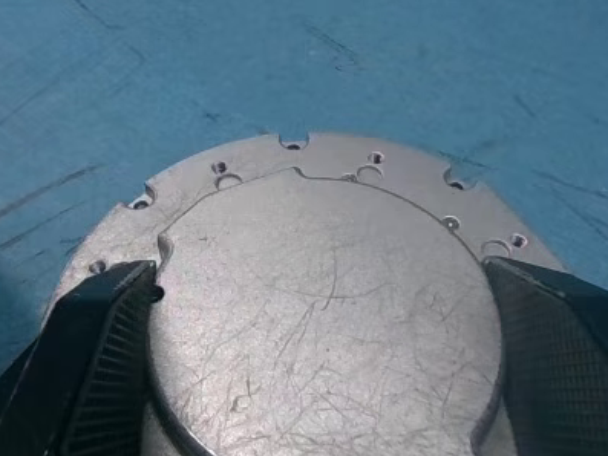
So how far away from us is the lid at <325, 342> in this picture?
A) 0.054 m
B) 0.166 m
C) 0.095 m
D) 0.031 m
C) 0.095 m
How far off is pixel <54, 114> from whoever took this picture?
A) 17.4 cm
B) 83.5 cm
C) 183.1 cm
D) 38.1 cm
A) 17.4 cm
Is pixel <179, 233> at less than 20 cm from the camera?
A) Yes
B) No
A) Yes
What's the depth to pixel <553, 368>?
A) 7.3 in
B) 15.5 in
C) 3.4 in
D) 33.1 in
C) 3.4 in
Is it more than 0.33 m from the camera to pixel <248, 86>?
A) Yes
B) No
B) No
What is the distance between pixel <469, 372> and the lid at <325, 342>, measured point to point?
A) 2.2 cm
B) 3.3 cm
A) 2.2 cm
